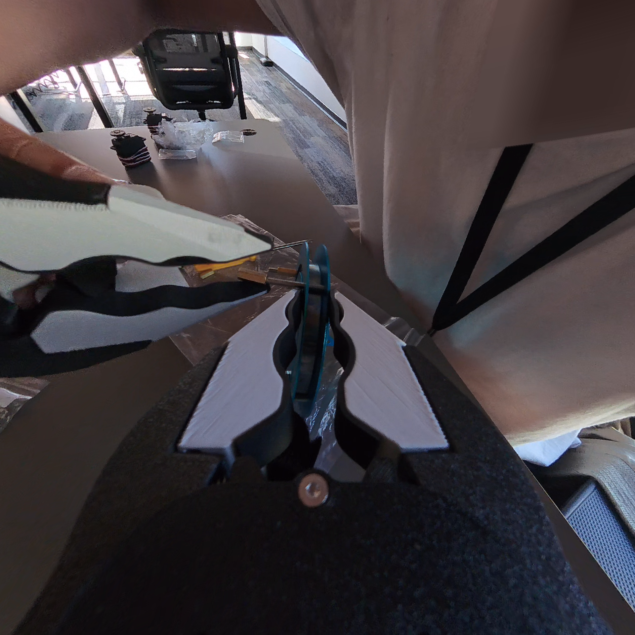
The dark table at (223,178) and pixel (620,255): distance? Best guess: 476mm.
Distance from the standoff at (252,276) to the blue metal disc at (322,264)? I get 40mm.
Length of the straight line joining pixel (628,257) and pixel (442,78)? It's about 174mm.
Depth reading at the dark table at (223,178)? I'd say 438mm.
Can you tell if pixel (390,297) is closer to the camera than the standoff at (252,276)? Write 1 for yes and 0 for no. 0
